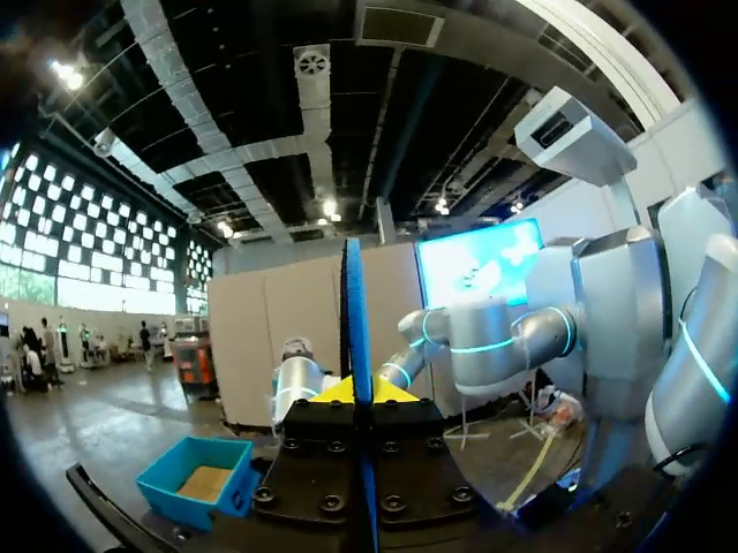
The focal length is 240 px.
[request] The insole at [355, 333] is less than 20 cm from camera, true?
[reply] Yes
[request] The surface at [501, 372] from the insole at [355, 333], distance? Tell me briefly.
[reply] I'd say 37 cm.
[request] Which is closest to the camera between the surface at [225, 259] and the surface at [405, 265]? Tell me briefly.
[reply] Should be the surface at [405, 265].
[request] How much distance separates the camera from the surface at [483, 421]? Tell me briefly.
[reply] Around 198 cm.
[request] How far back from the lens is the surface at [501, 372]? Tell me briefly.
[reply] I'd estimate 35 cm.
